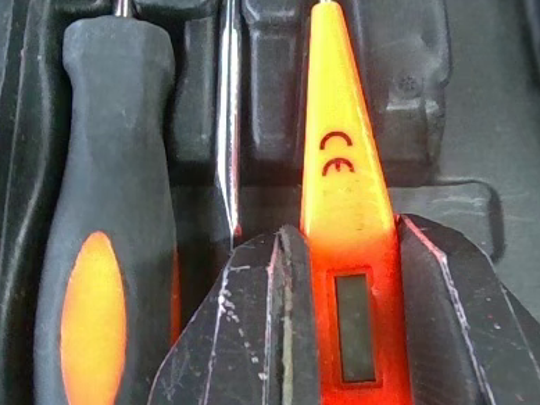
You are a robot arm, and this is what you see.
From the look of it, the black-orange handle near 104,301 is 9.3 cm from the camera.
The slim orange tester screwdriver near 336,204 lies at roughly 9.6 cm from the camera.
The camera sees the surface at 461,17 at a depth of 13.1 cm.
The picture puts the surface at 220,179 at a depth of 10.8 cm.
